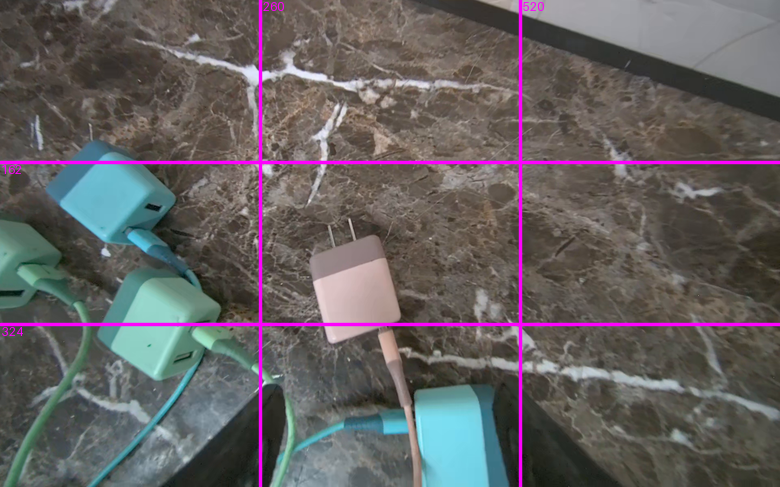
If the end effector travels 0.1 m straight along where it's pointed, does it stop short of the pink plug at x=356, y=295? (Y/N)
N
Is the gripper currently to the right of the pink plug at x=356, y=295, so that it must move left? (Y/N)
Y
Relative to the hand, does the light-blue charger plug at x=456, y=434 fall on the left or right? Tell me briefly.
Right, as far as I can tell.
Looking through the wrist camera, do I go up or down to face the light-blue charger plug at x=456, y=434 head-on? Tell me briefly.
Move down in the image.
